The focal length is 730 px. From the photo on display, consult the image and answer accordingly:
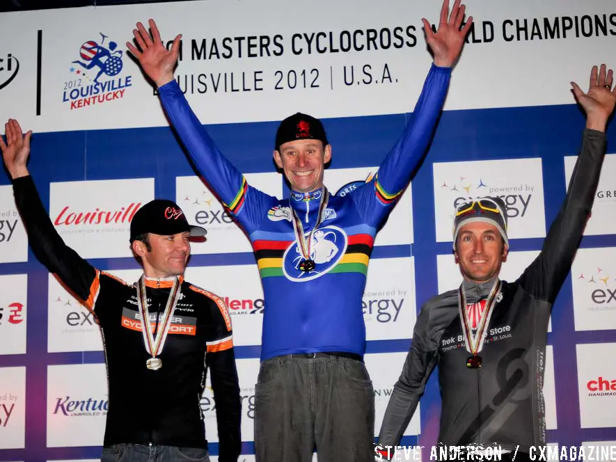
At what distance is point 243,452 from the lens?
381cm

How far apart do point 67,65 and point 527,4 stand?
2.64 metres

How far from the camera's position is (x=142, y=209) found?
10.8 ft

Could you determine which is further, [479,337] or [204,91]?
[204,91]

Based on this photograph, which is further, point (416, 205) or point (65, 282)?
point (416, 205)

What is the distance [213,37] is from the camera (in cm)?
415

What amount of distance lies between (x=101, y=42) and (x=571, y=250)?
2.82 m

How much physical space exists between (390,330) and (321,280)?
3.28 feet

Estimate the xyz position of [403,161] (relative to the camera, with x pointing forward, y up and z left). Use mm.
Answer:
(3092, 293, -404)

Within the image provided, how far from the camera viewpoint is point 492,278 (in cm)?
313

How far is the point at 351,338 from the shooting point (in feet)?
9.60

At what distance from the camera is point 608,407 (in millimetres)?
3733

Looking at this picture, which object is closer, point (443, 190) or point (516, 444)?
point (516, 444)

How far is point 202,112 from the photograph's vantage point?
410 centimetres

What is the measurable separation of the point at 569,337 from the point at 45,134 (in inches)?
121

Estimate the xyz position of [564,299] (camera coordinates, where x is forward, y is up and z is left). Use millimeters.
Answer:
(3833, -360, -1347)

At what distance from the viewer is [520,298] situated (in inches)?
120

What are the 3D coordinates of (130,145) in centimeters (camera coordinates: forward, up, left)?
(410, 48, 100)

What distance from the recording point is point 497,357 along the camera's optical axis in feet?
9.62

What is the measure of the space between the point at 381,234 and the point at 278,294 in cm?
108

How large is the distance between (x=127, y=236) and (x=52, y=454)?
1.22m
